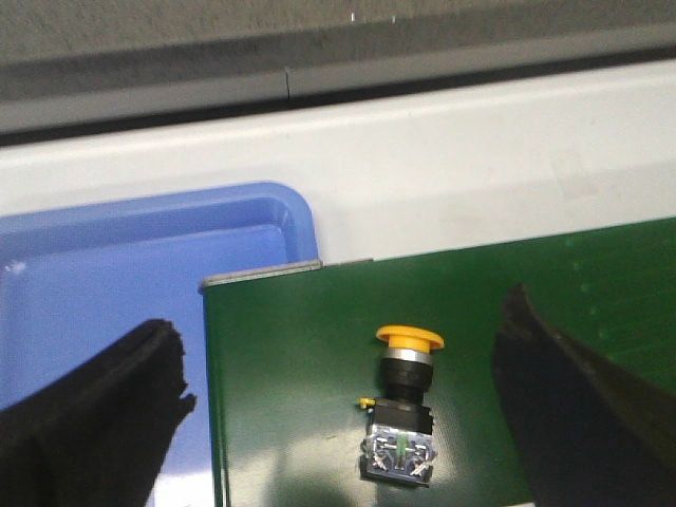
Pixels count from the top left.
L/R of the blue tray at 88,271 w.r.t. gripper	Left
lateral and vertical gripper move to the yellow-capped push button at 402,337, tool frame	0.04 meters right, 0.08 meters down
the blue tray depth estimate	0.39 meters
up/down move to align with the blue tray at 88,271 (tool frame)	0.09 meters down
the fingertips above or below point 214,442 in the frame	Above
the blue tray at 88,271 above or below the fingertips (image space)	Above
